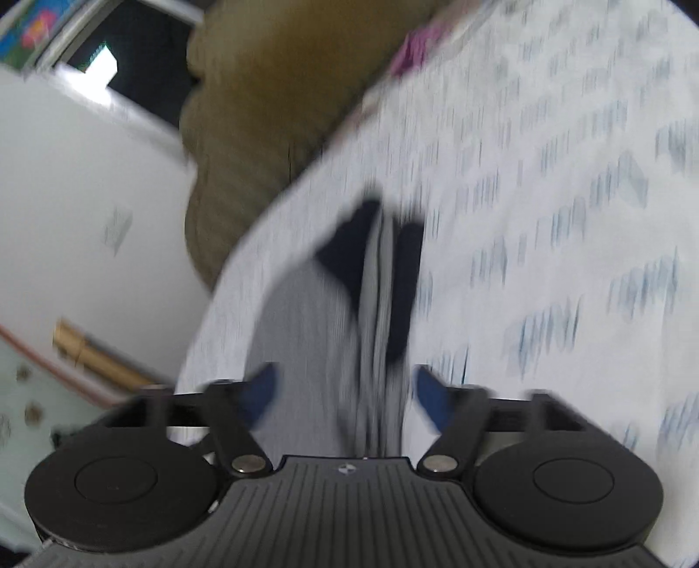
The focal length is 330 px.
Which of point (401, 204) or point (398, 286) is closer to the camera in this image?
point (398, 286)

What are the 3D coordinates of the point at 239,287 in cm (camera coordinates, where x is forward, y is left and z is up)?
(76.0, 25.3, 0.7)

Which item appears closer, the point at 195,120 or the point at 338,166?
the point at 338,166

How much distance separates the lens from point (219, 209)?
115.1cm

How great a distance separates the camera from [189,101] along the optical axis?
994 millimetres

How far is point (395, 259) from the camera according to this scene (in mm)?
279

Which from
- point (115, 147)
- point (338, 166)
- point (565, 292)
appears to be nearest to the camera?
point (565, 292)

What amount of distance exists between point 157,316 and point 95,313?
11.20 inches

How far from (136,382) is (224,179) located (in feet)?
2.772

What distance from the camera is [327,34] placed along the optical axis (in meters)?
1.089

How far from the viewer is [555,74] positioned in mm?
210

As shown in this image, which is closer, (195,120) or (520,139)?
(520,139)

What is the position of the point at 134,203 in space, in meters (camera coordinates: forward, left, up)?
(1.062, 0.829, 0.344)

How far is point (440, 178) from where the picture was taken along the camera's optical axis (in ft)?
0.979

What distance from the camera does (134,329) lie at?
1118 mm

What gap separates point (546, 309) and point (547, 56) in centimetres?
30.0

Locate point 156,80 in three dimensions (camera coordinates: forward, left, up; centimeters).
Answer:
(223.1, 179.0, 200.9)

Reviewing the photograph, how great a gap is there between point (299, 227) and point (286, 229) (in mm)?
85

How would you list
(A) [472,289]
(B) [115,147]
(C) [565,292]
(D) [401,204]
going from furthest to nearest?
(B) [115,147] > (D) [401,204] > (A) [472,289] > (C) [565,292]

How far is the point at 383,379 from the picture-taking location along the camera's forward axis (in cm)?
21.4

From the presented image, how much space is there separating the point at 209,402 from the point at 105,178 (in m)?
1.382

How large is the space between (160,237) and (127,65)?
8.896 feet

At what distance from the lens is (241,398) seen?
0.281 feet
